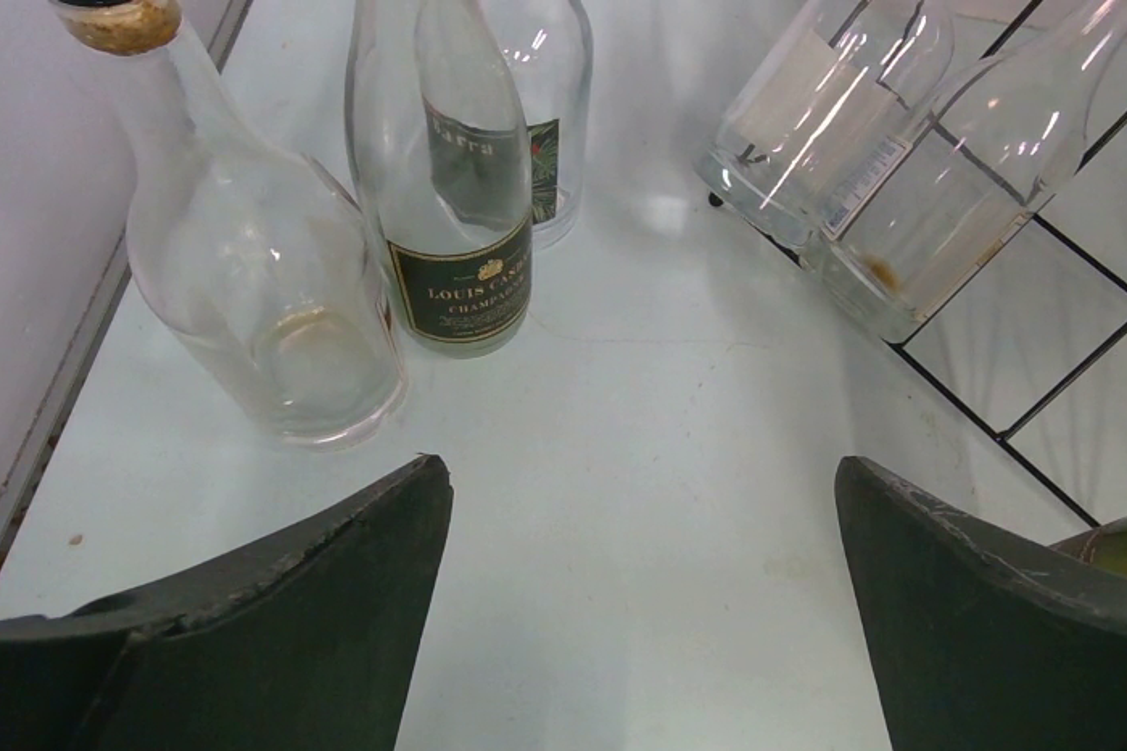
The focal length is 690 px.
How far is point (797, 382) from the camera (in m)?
0.446
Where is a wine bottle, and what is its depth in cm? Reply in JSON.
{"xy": [430, 97], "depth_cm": 26.8}
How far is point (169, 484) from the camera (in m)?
0.360
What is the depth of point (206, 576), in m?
0.085
